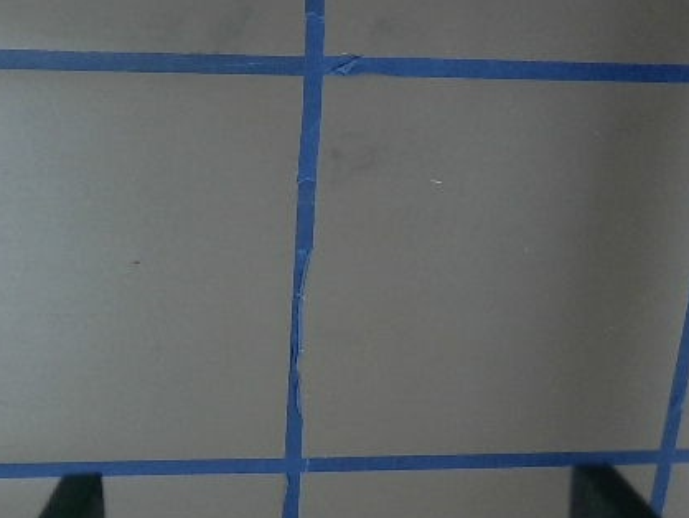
<question>In the actual world, the spot at pixel <378, 439> is how far from the spot at pixel <582, 113>, in inches? Digits only.</question>
<answer>8.8</answer>
<question>Report the depth value at the spot at pixel <378, 439>. Report lengths in inches. Digits only.</question>
<answer>18.8</answer>
<question>Which is farther away in this picture, the spot at pixel <51, 513> or the spot at pixel <172, 378>?</question>
<answer>spot at pixel <172, 378></answer>
<question>What's the depth to the spot at pixel <483, 121>, in inches? Digits only.</question>
<answer>16.6</answer>
<question>What is the distance between the camera and the spot at pixel <582, 113>, in inches? Digits only.</question>
<answer>16.9</answer>
<question>Compute the depth of the spot at pixel <640, 391> in camera coordinates. Report lengths in inches. Digits only.</question>
<answer>19.6</answer>
<question>Find the distance between the spot at pixel <317, 439> and the camera. Report lengths in inches. Digits only.</question>
<answer>18.5</answer>
